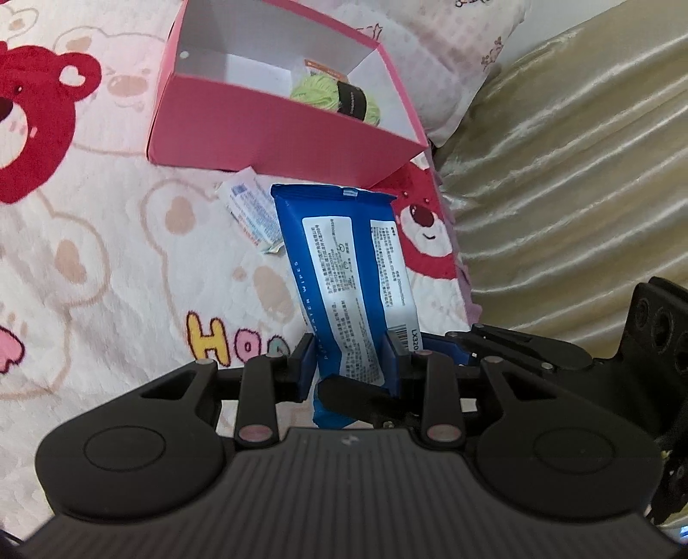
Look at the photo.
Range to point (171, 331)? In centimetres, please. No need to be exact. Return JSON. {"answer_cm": 21}
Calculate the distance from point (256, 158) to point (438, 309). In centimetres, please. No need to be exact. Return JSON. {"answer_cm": 29}
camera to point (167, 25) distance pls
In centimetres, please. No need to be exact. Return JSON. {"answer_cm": 28}
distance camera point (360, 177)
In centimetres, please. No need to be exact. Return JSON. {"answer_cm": 38}
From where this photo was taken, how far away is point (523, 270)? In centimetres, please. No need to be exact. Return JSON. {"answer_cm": 65}
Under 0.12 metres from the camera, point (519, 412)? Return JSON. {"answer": true}
